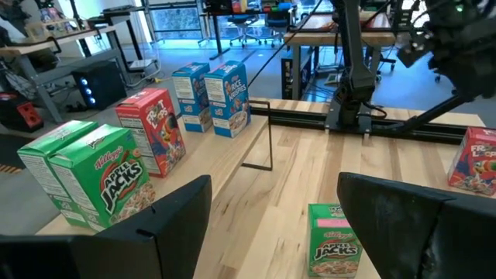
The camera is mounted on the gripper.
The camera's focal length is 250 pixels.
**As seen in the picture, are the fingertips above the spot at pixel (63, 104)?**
No.

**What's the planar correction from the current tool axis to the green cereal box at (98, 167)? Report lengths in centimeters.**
In the tool frame, pointing the fingers straight at the green cereal box at (98, 167) calls for a shift of 16.7 centimetres left and 5.6 centimetres down.

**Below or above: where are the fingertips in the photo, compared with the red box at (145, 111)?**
In the photo, the fingertips are below the red box at (145, 111).

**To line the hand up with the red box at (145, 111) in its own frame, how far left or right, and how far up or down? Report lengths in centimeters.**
Aligning the claw with the red box at (145, 111) in the end effector's frame takes 15.5 centimetres left and 2.3 centimetres down.

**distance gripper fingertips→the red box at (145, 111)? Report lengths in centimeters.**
Something like 28.5 centimetres.

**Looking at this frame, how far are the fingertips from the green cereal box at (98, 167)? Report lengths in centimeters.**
About 22.2 centimetres from the green cereal box at (98, 167).

